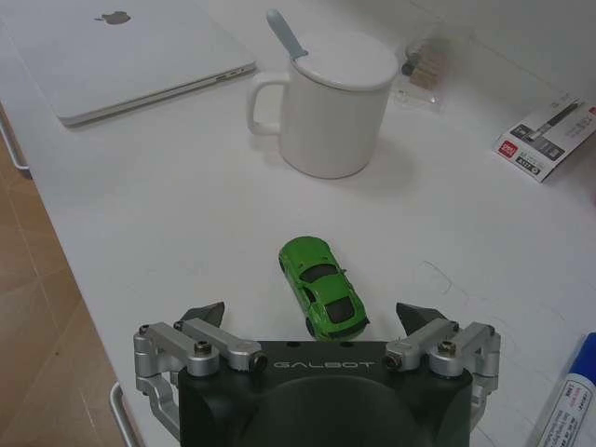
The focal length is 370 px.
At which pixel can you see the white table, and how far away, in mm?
(141,206), 293 mm

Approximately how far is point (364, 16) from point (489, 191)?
0.349m

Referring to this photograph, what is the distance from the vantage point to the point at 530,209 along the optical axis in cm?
33.6

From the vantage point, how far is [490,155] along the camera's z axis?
376mm

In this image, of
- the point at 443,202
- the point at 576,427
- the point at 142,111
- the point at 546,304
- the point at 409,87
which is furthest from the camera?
the point at 409,87

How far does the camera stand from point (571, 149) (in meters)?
0.360

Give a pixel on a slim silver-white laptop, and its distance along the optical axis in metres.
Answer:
[121,47], 0.402 metres

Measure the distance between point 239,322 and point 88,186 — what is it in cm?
17.4

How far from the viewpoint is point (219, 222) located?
0.958 feet

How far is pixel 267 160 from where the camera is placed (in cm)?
33.9

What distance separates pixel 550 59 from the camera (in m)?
0.460

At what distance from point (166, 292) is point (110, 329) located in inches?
1.60

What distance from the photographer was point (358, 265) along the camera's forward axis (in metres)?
0.281

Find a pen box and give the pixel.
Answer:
(545,141)

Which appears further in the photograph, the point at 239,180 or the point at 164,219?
the point at 239,180

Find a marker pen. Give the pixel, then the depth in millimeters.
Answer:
(570, 399), 227 millimeters

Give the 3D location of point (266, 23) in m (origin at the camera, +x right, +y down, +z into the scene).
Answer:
(-0.037, -0.274, 0.489)

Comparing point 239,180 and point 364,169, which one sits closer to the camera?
point 239,180

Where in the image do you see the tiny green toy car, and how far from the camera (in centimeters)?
[320, 298], 23.5 centimeters

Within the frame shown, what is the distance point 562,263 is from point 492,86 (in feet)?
0.851

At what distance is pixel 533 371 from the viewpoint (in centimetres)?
24.6

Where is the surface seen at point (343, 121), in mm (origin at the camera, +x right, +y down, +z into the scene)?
(38, -82, 284)

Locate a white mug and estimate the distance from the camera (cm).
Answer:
[336,102], 27.0 cm
